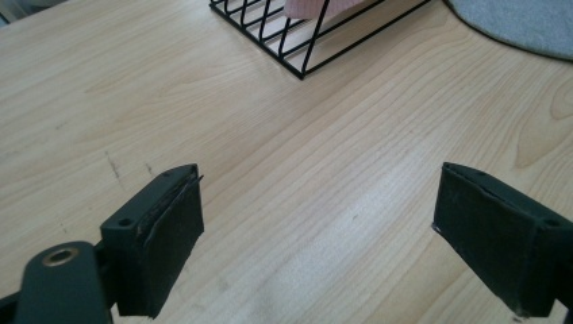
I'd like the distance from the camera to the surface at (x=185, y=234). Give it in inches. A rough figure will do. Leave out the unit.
3
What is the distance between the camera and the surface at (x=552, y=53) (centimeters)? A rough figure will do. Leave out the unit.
24
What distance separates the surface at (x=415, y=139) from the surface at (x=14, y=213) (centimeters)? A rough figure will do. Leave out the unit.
28
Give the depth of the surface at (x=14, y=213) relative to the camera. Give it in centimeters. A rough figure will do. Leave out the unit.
20
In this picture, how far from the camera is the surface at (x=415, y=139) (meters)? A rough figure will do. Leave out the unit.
0.21
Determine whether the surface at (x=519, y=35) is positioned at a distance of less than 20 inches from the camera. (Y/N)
Y
